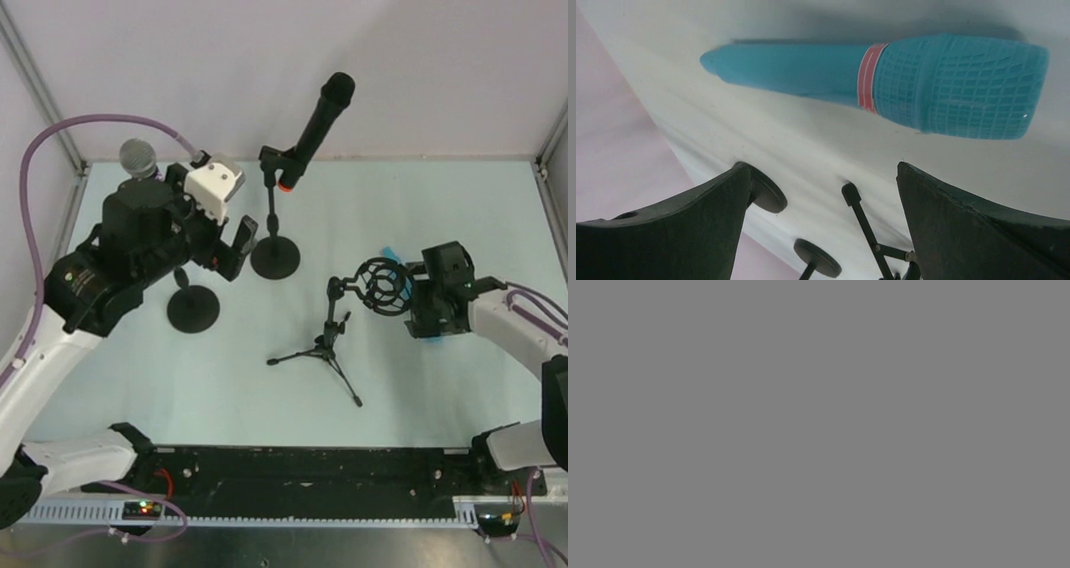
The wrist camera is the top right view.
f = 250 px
How far away along the pointing direction is the teal microphone located at <902, 81> from the gripper fingertips?
0.2 inches

Would you say the teal microphone located at <902, 81> is left or right of the gripper?
A. left
B. right
B. right

